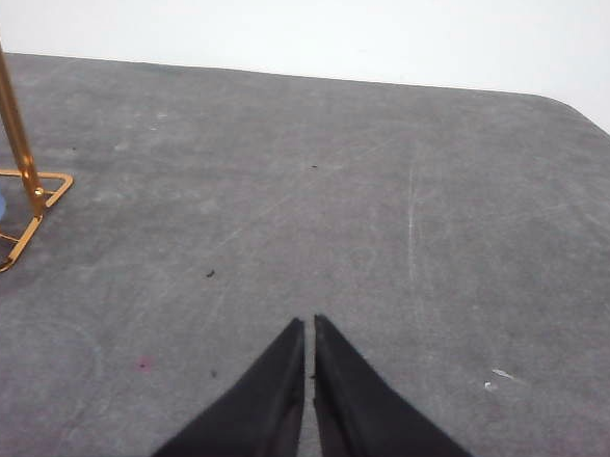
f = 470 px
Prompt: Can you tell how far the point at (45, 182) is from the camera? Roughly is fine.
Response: The camera is 0.39 metres from the point at (45, 182).

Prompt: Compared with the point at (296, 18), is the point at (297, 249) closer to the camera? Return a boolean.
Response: true

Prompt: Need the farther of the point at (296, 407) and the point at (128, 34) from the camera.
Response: the point at (128, 34)

